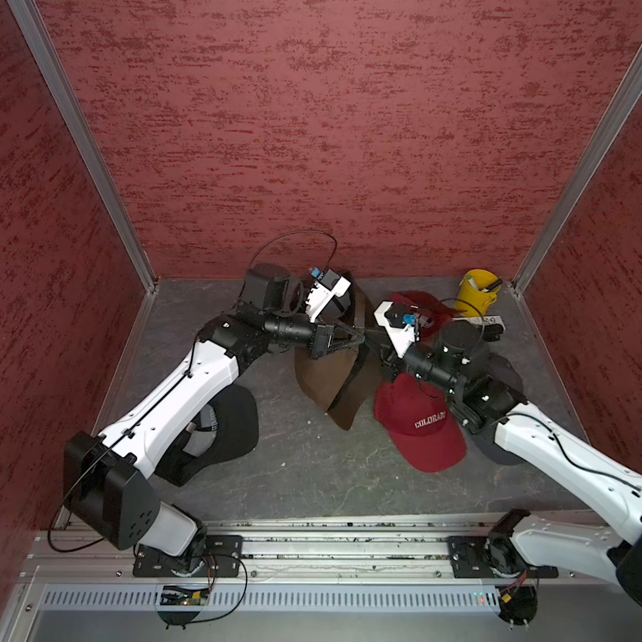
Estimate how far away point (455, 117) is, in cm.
86.8
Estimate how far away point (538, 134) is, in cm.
90.6
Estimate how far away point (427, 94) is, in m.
0.829
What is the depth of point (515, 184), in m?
1.002
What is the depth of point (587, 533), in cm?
53.6
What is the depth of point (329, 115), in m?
0.861
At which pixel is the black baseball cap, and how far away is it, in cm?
(226, 427), 90.1 cm
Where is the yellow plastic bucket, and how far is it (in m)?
(478, 288), 1.108 m
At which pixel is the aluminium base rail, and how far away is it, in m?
(399, 558), 0.767 m
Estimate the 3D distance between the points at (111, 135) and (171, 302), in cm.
47.0
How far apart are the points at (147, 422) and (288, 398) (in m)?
0.545
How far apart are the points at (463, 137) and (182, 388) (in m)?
0.835
